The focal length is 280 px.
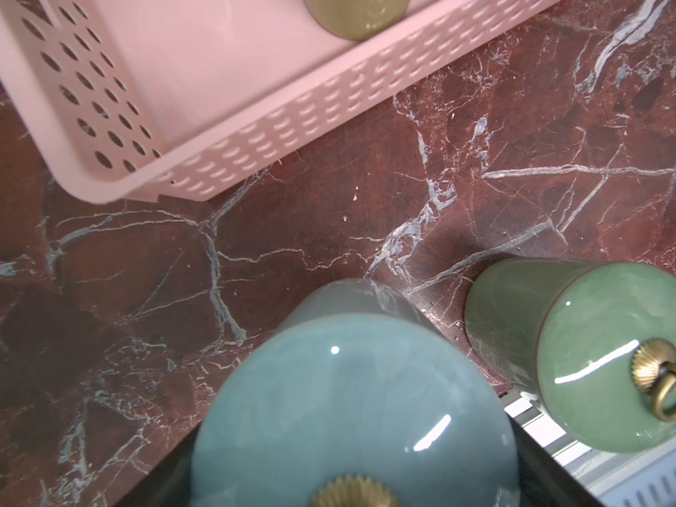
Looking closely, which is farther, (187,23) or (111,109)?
(187,23)

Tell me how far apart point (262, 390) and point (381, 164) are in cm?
16.8

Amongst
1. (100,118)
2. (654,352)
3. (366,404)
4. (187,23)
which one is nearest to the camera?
(366,404)

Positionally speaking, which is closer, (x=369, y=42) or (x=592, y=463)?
(x=369, y=42)

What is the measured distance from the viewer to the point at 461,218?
200 millimetres

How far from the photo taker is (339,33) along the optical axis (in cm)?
19.0

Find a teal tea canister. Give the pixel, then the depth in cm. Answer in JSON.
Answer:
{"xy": [354, 396], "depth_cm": 6.2}

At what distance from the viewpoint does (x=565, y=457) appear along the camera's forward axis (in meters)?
0.200

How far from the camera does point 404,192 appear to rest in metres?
0.200

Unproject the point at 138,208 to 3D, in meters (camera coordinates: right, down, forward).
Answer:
(-0.136, -0.029, 0.203)

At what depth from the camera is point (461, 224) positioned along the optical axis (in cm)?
20.0

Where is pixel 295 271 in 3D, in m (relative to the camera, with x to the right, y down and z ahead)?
(-0.029, 0.012, 0.203)

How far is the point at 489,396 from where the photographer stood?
0.065 m

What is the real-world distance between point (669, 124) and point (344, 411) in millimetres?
304

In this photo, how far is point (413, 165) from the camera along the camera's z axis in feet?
0.653

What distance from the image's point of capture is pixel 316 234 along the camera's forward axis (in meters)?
0.202

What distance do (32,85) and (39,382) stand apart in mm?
190

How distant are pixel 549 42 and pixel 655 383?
0.698 feet
